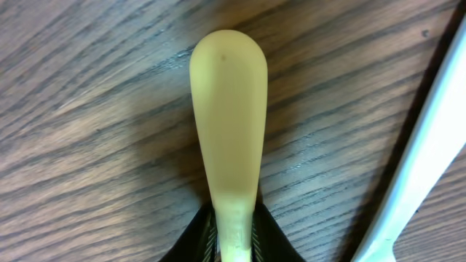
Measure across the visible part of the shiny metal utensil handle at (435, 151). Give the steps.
True span ≈ 1.6 cm
Opposite edges: (409, 139), (452, 159)
Span in pixels = sqrt((452 - 409)^2 + (159 - 139)^2) = 47 px
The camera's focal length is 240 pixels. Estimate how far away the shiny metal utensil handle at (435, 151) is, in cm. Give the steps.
Depth = focal length * true span / span in pixels = 240 * 1.6 / 47 = 8.2 cm
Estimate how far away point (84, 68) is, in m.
0.072
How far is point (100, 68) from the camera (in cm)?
7.2
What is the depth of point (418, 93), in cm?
7.5
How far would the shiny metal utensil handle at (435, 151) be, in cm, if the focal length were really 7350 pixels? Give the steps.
Depth = focal length * true span / span in pixels = 7350 * 1.6 / 47 = 250.2 cm
